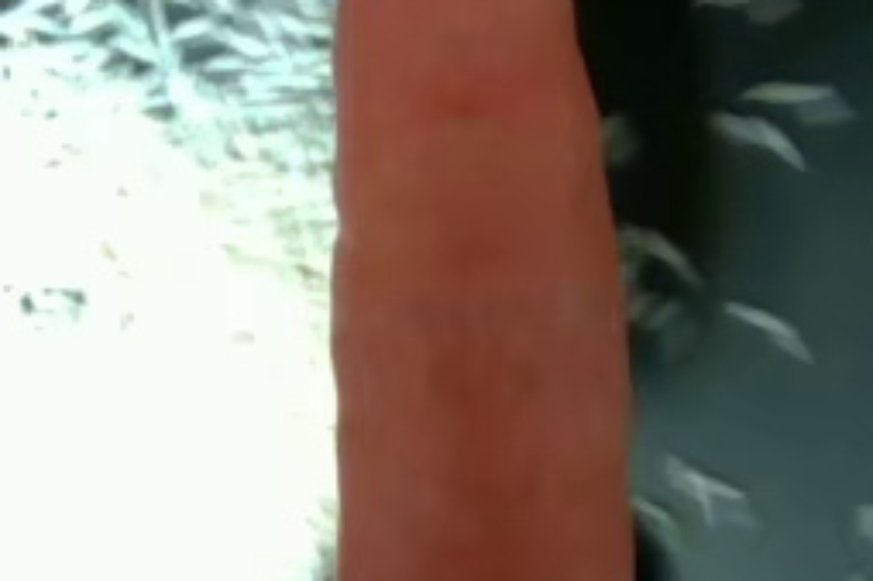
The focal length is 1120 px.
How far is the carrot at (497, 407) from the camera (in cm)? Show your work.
True span ~ 2.3 cm
Edge pixels: (342, 411), (628, 405)
Apparent span = sqrt((628 - 342)**2 + (411 - 405)**2) = 286 px
Distance = focal length * true span / apparent span = 1120 * 2.3 / 286 = 9.0 cm
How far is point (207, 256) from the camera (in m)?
0.156
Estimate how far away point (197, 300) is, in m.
0.159
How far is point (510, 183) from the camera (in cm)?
8.5
